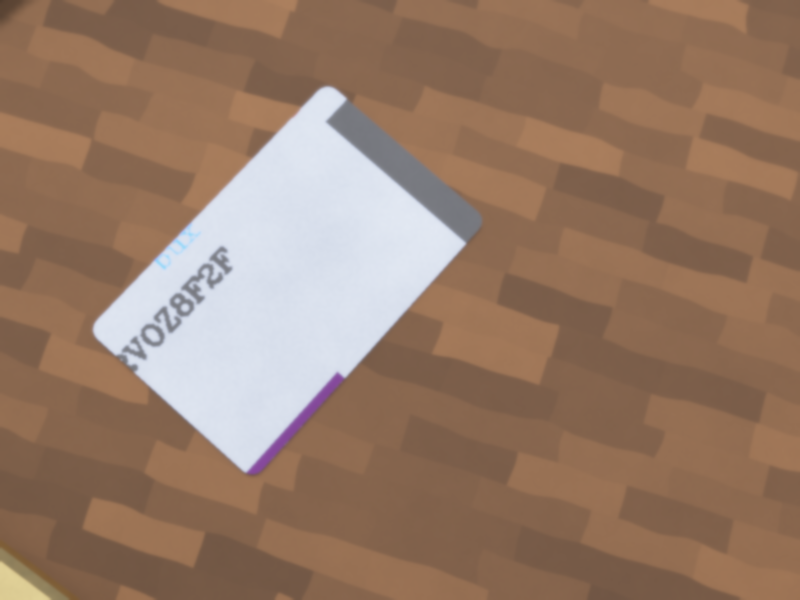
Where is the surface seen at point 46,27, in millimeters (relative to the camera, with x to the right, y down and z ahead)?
(-90, -69, 295)

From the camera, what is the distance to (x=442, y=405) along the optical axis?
11.09 inches

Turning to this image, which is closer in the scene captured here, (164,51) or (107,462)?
(107,462)

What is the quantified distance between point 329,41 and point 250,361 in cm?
8.5

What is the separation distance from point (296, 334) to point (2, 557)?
0.274ft

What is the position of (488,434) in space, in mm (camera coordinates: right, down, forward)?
(21, 33, 281)

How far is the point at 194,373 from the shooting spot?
279mm

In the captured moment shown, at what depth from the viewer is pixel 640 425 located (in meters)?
0.283

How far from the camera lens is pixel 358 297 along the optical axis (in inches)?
11.22

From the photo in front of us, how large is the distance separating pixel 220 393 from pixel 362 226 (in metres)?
0.054

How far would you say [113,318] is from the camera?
0.281 meters

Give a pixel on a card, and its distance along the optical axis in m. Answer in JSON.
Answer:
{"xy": [288, 279], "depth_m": 0.285}

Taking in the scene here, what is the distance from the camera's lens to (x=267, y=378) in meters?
0.280

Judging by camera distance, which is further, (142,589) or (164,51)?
(164,51)

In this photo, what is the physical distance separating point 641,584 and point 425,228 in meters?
0.100

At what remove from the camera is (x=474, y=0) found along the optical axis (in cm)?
30.3

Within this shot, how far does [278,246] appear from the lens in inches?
11.28
